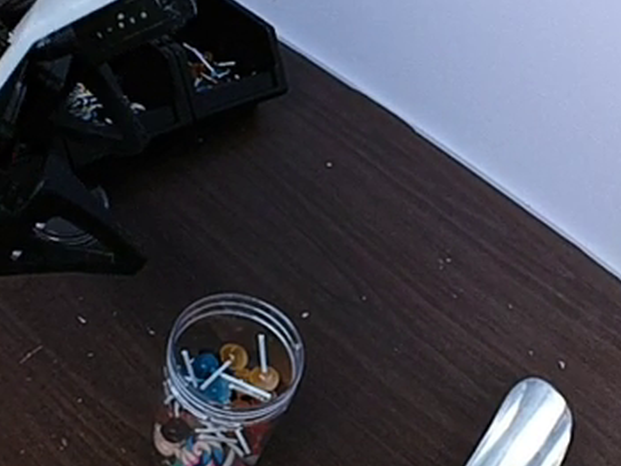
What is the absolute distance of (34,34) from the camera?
223mm

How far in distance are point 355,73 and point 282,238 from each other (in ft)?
0.955

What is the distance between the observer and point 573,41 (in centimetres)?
52.6

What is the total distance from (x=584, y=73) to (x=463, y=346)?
0.294 m

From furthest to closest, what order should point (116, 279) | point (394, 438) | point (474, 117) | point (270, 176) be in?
point (474, 117), point (270, 176), point (116, 279), point (394, 438)

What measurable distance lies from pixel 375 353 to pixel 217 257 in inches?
5.45

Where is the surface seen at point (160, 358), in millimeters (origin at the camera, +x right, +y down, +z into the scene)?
(-99, 84, 384)

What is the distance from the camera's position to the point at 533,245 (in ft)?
1.878

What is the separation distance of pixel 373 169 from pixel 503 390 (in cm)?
25.1

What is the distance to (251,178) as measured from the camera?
1.726 ft

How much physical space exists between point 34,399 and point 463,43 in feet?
1.706

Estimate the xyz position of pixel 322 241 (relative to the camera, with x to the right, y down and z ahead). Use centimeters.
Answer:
(0.9, 0.7, 49.6)

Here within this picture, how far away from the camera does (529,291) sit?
0.525 m

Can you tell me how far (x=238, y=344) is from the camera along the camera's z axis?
12.01 inches

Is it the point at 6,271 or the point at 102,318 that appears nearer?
the point at 6,271

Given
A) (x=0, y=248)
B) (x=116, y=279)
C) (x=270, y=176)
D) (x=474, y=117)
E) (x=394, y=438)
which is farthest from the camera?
(x=474, y=117)

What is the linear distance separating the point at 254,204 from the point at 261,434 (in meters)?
0.242

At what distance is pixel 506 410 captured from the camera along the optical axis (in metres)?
0.357

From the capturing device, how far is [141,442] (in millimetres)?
341

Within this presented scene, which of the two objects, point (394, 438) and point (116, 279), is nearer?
point (394, 438)

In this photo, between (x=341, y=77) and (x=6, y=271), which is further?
(x=341, y=77)

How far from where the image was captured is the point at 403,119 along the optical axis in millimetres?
662

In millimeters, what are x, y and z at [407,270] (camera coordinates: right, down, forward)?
(81, 32, 502)
